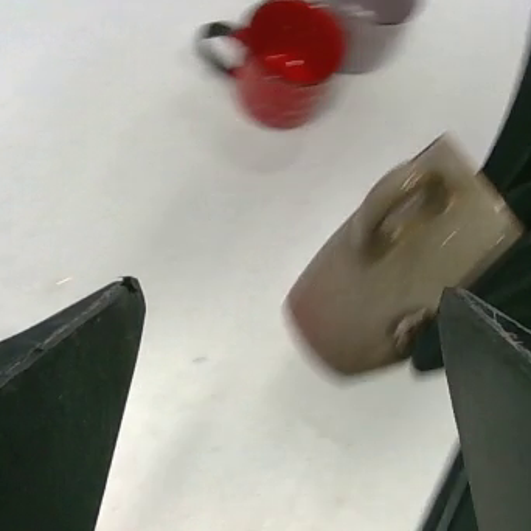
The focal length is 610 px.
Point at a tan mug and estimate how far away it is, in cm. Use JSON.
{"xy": [432, 224], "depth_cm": 19.4}
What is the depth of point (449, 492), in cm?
49.9
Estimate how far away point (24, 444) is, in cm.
9.1
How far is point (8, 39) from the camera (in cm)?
53.4
